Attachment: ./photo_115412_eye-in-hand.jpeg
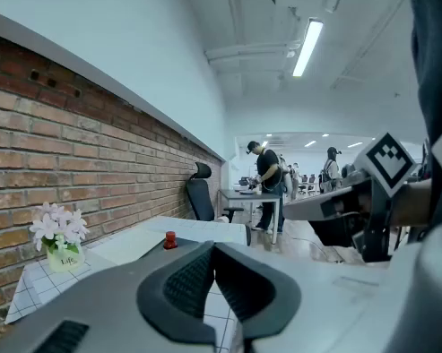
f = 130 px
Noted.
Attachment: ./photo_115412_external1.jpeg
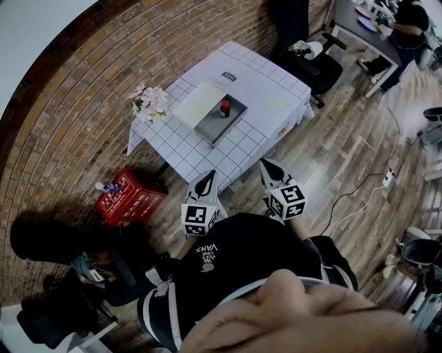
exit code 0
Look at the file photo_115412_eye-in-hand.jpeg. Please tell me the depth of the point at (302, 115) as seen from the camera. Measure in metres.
The point at (302, 115) sits about 2.94 meters away.

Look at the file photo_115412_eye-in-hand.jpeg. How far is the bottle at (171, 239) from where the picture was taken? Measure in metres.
Its depth is about 0.37 meters.

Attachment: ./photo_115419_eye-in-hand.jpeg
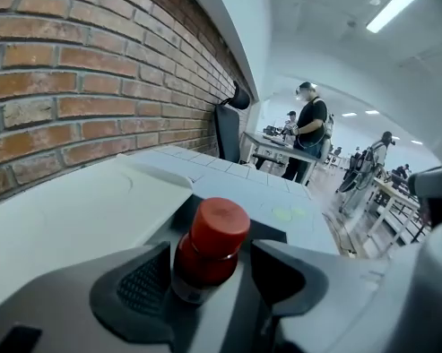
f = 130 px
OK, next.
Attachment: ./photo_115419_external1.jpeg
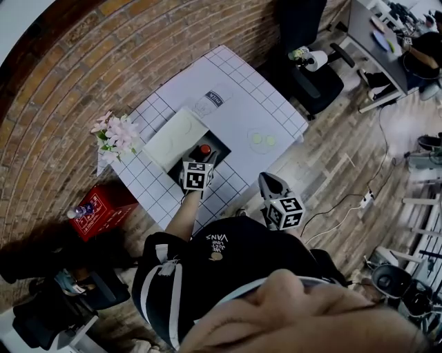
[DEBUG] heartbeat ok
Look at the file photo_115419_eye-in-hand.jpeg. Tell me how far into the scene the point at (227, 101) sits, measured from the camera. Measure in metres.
The depth is 0.90 meters.

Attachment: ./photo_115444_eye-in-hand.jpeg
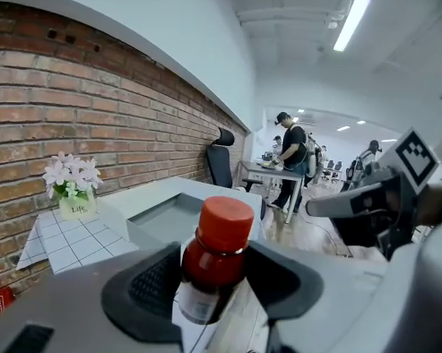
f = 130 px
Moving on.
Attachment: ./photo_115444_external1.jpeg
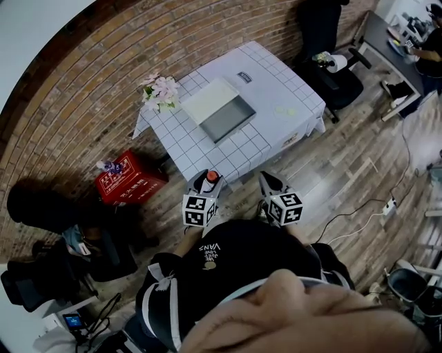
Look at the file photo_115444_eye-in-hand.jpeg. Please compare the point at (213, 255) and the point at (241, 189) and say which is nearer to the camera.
The point at (213, 255) is closer to the camera.

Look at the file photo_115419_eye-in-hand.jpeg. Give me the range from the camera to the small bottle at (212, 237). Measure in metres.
That's 0.08 meters.

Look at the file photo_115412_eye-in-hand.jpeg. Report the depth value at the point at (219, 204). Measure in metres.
The depth is 2.90 meters.

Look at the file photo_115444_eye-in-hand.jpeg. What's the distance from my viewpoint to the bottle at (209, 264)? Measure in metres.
Approximately 0.08 meters.

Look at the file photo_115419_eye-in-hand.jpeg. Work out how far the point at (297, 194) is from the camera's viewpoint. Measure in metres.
About 0.39 meters from the camera.

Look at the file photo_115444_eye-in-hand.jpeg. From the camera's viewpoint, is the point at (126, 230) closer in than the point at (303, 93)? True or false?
True

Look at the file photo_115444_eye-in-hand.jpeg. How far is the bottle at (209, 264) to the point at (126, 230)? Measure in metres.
Roughly 0.29 meters in a straight line.

